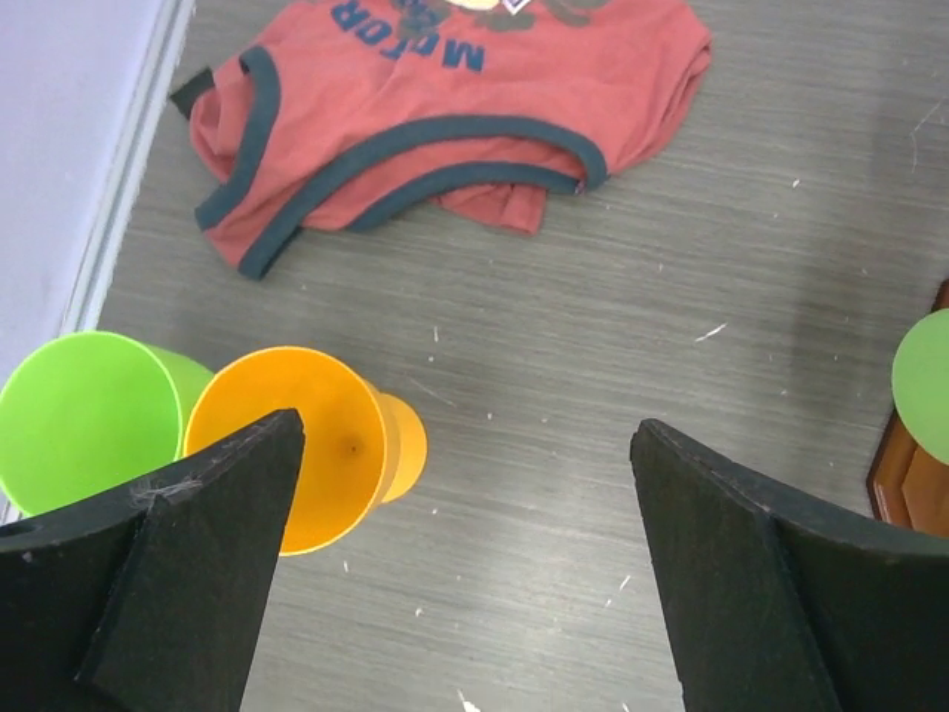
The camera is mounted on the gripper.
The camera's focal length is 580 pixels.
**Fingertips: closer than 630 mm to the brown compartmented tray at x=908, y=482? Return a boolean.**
True

